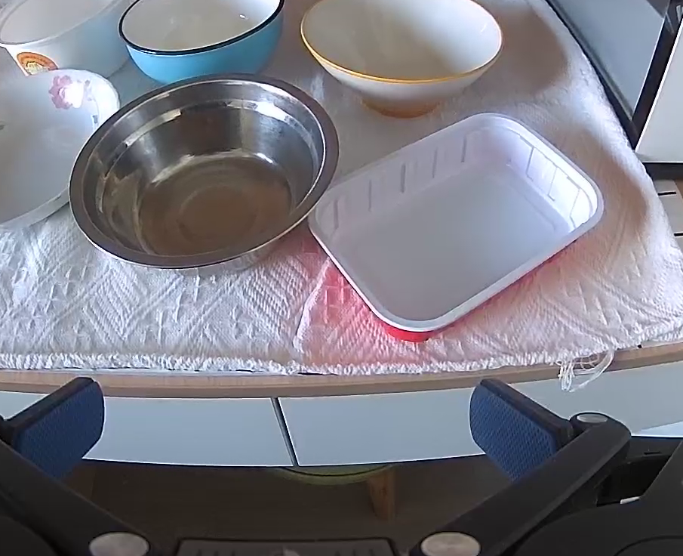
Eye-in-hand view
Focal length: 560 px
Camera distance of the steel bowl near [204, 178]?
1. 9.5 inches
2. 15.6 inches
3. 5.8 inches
2.
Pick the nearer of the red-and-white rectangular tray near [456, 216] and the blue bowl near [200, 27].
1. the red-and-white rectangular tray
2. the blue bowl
1.
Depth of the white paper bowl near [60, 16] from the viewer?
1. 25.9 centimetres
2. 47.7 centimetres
2.
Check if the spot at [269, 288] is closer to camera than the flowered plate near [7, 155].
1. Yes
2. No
1.
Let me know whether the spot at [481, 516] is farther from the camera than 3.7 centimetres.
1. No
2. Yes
2.
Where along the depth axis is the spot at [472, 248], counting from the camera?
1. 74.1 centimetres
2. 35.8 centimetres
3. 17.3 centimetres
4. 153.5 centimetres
2.
